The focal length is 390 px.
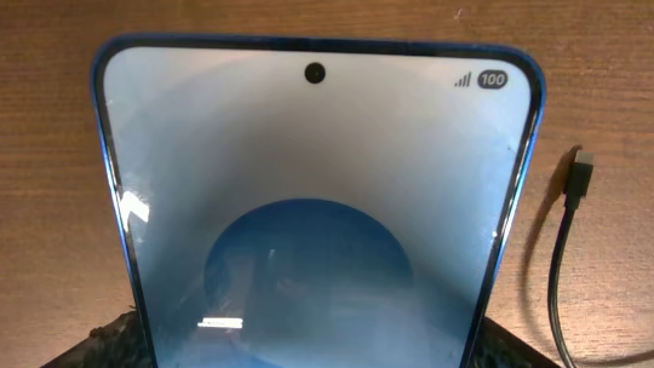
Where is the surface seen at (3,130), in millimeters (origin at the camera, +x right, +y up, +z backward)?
(-174, 29, -206)

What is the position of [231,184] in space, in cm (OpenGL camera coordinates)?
(-1.8, 0.0, -7.3)

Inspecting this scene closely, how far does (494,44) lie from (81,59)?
8.46 inches

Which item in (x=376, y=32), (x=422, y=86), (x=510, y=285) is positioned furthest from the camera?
(x=510, y=285)

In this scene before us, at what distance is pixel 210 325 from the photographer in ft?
0.276

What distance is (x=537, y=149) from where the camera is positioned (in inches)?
8.51

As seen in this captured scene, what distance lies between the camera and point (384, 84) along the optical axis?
6.5 centimetres

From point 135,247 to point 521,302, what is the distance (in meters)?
0.222

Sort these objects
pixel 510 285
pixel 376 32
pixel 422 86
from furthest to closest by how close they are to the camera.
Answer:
pixel 510 285 → pixel 376 32 → pixel 422 86

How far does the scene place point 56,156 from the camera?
0.208m

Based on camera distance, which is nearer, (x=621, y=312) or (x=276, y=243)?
(x=276, y=243)

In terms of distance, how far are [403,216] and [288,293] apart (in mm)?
29

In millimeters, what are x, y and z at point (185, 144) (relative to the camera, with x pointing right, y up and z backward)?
(-25, 7, -69)

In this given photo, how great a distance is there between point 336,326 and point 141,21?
190mm

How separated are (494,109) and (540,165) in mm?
177

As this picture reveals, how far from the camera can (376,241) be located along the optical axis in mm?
77

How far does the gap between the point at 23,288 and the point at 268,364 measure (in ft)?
0.685

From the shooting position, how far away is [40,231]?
0.214 m

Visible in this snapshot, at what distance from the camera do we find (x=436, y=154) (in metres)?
0.069

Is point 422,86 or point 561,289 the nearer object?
point 422,86

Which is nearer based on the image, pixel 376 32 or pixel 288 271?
pixel 288 271

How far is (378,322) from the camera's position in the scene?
3.31 inches

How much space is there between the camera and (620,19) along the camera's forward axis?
0.208 meters
